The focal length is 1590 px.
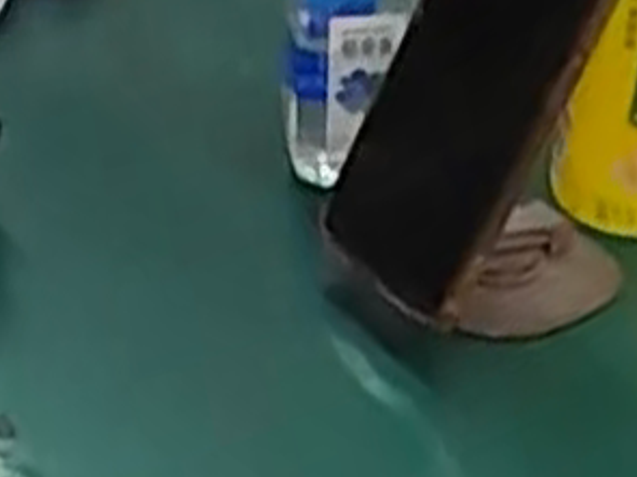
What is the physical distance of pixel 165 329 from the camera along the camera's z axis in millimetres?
592

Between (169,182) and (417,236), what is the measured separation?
0.371ft

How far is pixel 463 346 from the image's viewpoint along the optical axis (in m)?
0.552

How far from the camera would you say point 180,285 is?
0.603 meters

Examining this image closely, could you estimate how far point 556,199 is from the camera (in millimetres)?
607

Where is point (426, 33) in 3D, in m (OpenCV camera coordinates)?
(0.037, -0.070, 0.543)

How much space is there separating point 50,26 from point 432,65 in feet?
1.042

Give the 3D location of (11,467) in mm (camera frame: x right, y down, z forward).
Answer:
(-94, 70, 485)

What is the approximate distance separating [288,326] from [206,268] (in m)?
0.050

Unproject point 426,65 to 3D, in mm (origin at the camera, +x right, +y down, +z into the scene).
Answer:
(37, -59, 547)

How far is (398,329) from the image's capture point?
0.560m

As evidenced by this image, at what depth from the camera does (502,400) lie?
1.788 ft

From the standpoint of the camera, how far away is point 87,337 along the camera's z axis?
0.569 meters

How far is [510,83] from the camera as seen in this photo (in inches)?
22.11

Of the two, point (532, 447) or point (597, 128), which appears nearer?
point (532, 447)

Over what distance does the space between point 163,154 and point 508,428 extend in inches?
8.02

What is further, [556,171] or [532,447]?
[556,171]

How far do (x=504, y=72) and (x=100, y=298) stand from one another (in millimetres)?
170

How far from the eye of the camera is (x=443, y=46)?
546 mm

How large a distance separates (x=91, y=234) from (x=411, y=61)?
156 mm
